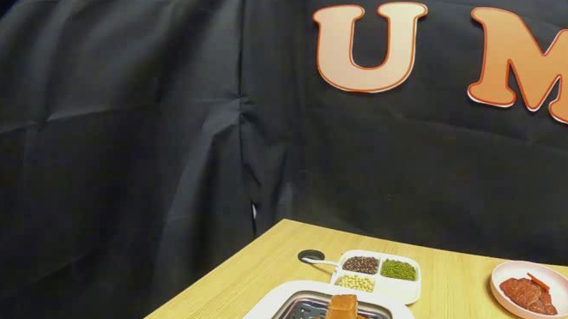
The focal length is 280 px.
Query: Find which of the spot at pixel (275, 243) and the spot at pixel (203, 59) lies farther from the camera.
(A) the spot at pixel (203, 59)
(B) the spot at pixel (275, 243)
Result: (A)
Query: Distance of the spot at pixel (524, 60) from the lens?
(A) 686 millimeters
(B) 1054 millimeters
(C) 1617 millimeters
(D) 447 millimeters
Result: (D)
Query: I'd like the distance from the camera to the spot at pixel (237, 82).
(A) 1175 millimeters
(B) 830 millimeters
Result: (B)
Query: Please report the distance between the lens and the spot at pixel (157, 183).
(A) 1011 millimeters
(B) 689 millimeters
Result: (B)
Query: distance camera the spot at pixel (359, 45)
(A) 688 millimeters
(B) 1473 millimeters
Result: (A)
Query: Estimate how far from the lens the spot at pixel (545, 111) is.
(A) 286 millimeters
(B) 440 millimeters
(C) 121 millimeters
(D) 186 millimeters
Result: (B)
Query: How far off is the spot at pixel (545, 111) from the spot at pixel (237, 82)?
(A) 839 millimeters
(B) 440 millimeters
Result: (A)
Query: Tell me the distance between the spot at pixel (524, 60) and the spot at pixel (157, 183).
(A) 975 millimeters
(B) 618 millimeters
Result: (A)
